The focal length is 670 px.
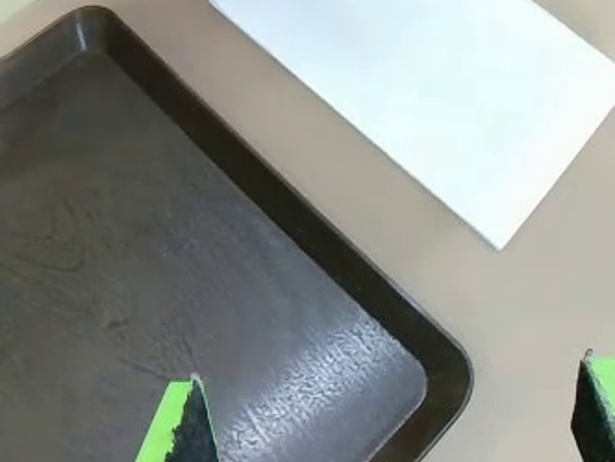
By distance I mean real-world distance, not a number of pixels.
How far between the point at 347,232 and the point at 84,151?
18.8cm

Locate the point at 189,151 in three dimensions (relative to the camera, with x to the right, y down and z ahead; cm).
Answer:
(-8.1, -5.4, 45.2)

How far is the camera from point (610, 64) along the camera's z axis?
21.36 inches

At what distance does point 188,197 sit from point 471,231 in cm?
19.8

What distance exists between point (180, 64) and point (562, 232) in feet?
1.020

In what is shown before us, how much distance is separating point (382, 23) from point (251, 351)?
0.281m

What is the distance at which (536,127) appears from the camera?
50.6 cm

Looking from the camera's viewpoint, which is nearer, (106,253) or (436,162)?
(106,253)

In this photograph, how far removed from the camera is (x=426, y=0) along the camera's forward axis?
535 millimetres

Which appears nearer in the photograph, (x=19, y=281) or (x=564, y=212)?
(x=19, y=281)

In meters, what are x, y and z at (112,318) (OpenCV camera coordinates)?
(-0.121, 0.055, 0.403)

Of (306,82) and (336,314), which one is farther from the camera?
(306,82)

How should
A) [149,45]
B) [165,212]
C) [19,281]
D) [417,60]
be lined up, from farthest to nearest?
[417,60] > [149,45] > [165,212] > [19,281]

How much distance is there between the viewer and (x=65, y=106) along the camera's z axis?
450mm

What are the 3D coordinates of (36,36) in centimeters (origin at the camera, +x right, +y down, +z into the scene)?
(-20.0, -13.8, 44.9)

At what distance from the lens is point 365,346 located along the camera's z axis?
42.1cm

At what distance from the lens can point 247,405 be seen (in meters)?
0.398

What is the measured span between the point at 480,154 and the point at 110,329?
0.291m

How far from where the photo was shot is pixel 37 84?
0.453 m

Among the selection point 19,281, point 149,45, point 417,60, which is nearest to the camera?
point 19,281

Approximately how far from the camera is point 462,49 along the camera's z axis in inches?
20.58

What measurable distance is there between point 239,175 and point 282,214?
4.0 centimetres

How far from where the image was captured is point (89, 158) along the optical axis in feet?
1.440
